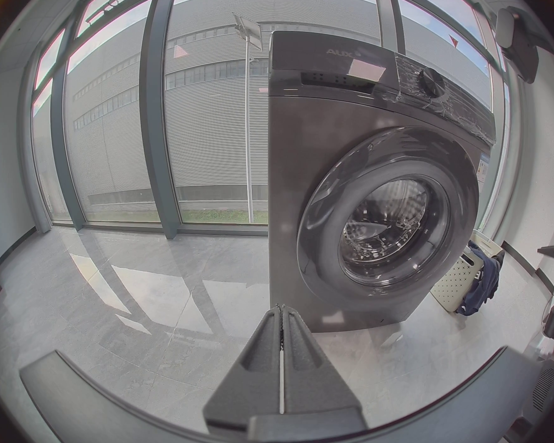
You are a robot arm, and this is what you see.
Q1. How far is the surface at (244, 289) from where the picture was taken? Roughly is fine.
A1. Maybe 74 cm.

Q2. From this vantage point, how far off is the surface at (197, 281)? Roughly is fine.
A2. The camera is 77 cm from the surface at (197, 281).

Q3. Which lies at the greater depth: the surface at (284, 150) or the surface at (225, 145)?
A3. The surface at (225, 145), it's more distant.

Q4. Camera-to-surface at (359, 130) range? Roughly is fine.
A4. About 23 cm.

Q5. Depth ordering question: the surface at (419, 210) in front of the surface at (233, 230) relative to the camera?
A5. Yes

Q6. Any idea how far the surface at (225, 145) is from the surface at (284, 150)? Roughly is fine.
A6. Looks like 83 cm.

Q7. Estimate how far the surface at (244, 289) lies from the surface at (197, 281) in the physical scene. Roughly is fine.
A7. Around 26 cm.

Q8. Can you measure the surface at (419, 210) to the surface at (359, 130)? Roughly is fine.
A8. About 27 cm.

